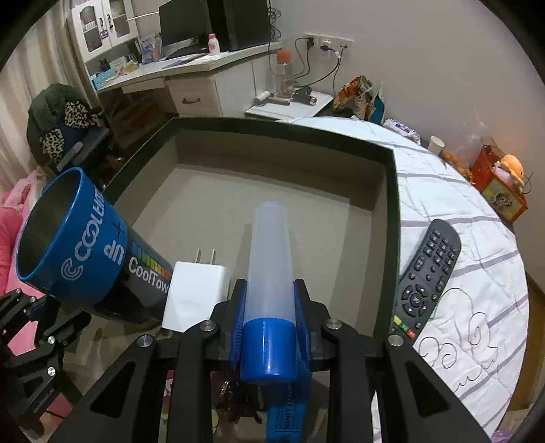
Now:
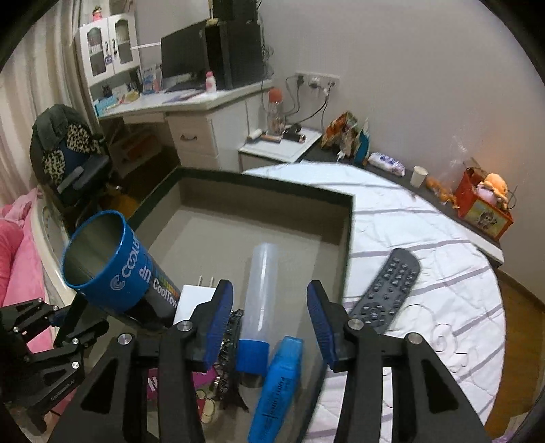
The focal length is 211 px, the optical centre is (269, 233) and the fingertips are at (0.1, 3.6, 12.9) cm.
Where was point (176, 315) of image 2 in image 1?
[168, 302]
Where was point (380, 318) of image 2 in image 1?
[423, 305]
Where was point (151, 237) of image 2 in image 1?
[141, 202]
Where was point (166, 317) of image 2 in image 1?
[154, 305]
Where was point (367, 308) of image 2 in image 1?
[408, 292]
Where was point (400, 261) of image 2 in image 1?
[440, 234]
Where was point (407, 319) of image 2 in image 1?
[448, 306]
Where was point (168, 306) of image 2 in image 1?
[155, 291]
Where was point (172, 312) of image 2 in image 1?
[162, 299]
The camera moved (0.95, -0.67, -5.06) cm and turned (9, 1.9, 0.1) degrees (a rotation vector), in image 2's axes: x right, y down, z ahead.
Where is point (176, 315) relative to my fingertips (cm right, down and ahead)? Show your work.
Same point in image 1: (168, 302)
Lens distortion: too large to triangulate
Estimated depth ~ 16.2 cm
Right of the camera ~ -8.1 cm
Down from the camera ~ 7.1 cm
From the fingertips = (right, down, depth) - fingertips = (-8.1, 7.1, 16.2) - (0.1, 3.6, 12.9) = (-8.2, 3.5, 3.3) cm
If I closed now, would that point be between the fingertips? no
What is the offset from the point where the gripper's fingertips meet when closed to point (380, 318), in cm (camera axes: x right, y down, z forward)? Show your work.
Same point in image 1: (423, 305)
Lens distortion: too large to triangulate
Estimated depth ~ 17.0 cm
Right of the camera ~ 10.8 cm
Down from the camera ~ 8.2 cm
From the fingertips = (right, down, depth) - fingertips = (10.8, 8.2, 17.0) - (0.1, 3.6, 12.9) = (10.7, 4.6, 4.1) cm
If I closed now, would that point be between the fingertips? no
